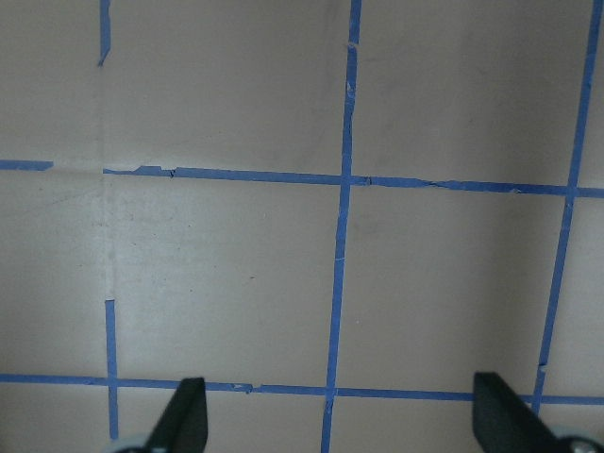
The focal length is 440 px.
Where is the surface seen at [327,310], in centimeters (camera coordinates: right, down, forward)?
(2.6, 9.1, 48.3)

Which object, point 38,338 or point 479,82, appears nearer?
point 479,82

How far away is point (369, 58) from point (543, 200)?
236 mm

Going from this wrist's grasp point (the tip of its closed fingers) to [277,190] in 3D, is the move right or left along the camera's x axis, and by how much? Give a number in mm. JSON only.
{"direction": "left", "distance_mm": 39}

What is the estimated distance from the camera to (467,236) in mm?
470

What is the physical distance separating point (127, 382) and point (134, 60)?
345mm

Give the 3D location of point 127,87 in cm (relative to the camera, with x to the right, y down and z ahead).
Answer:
(-17.5, -14.0, 43.6)

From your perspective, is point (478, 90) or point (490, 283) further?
point (490, 283)

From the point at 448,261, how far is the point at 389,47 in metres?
0.231

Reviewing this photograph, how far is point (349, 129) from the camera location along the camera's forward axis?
447mm

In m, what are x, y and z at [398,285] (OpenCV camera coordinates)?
(0.104, 0.063, 0.479)

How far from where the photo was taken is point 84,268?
0.468m

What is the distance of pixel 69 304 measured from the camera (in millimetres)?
475

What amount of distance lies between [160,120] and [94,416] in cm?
34.2

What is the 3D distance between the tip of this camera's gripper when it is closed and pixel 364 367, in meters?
0.356

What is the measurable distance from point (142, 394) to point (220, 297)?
0.479 feet

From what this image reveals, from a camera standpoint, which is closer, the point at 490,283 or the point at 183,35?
the point at 183,35

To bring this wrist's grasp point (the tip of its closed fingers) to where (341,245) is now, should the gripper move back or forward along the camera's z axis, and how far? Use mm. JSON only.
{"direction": "forward", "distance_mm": 309}

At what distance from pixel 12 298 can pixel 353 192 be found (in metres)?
0.385

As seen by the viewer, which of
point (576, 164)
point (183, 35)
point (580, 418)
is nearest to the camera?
point (183, 35)

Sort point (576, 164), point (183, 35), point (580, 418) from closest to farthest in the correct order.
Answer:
point (183, 35), point (576, 164), point (580, 418)

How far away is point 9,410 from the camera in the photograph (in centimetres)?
49.5

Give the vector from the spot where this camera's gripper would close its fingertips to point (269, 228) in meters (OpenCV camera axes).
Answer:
(-0.048, -0.057, 0.304)

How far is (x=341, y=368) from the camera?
49.6cm

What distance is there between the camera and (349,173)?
0.455 meters

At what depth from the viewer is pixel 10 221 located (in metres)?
0.458

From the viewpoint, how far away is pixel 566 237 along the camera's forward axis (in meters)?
0.472
